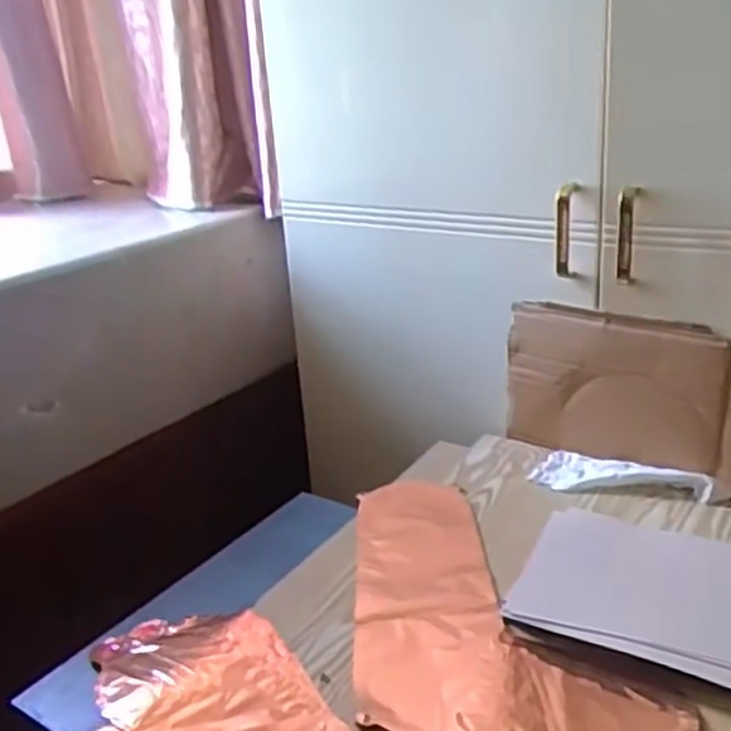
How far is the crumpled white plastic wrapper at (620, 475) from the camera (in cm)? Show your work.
Edge pixels: (533, 468), (713, 485)
Real size: about 19.7 cm
Apparent size = sqrt((713 - 533)^2 + (485 - 468)^2) = 181 px
Focal length: about 820 px
Depth = focal length * real size / apparent size = 820 * 19.7 / 181 = 89.2 cm
